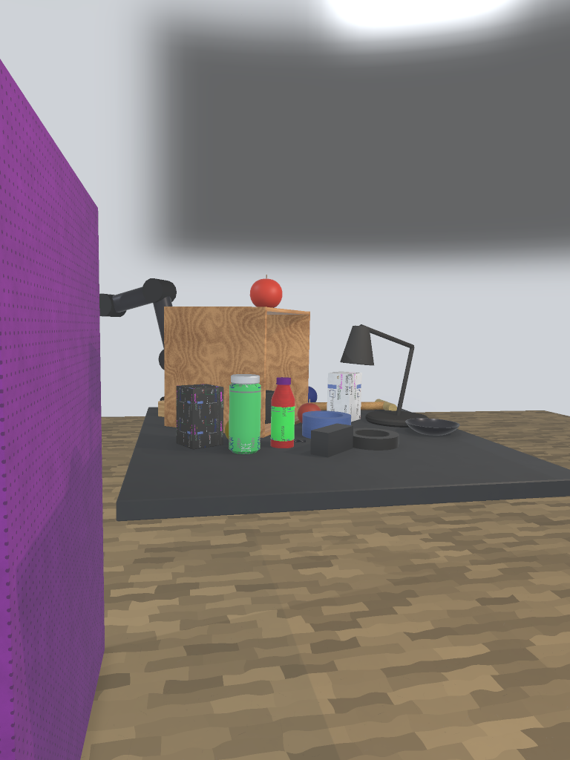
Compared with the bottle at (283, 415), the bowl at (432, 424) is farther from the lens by 0.244m.
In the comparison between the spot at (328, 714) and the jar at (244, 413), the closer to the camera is the jar at (244, 413).
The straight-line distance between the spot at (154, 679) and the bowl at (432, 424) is 1.069m.
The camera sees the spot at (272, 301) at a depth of 1.210m.
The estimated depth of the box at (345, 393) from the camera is 1.342m.
